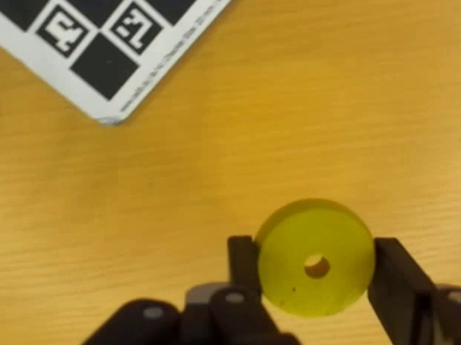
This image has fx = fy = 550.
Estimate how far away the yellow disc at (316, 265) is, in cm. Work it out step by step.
Physical size: about 3.7 cm
Endpoints: (313, 199), (319, 316)
Size in pixels = sqrt((319 - 313)^2 + (316 - 199)^2) = 117 px
Depth = focal length * physical size / size in pixels = 550 * 3.7 / 117 = 17.4 cm
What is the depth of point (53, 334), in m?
0.28
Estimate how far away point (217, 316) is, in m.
0.12
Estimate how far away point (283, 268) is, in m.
0.17
